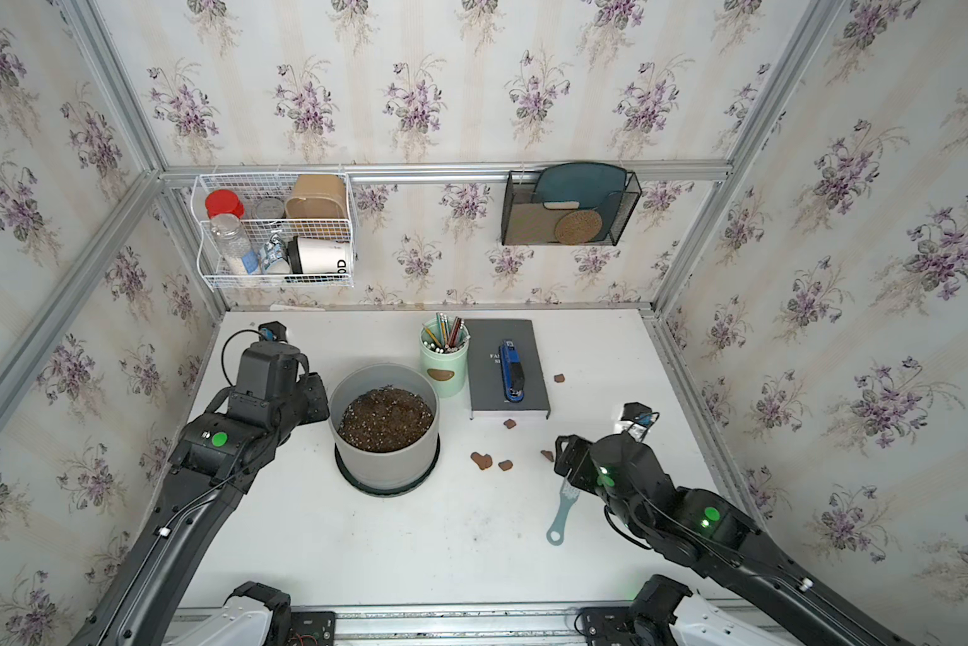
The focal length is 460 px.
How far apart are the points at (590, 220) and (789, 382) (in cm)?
49.0
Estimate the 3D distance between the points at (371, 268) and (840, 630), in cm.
102.2
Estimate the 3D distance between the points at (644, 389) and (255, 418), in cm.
89.3
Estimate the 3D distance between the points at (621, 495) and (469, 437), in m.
0.461
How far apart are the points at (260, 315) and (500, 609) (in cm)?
90.7
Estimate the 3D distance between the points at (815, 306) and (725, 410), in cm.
30.5
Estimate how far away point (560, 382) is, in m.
1.073
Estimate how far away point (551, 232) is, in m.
1.007
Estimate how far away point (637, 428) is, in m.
0.646
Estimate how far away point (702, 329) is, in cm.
112.5
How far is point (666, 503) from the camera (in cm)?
55.0
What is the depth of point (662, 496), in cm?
54.5
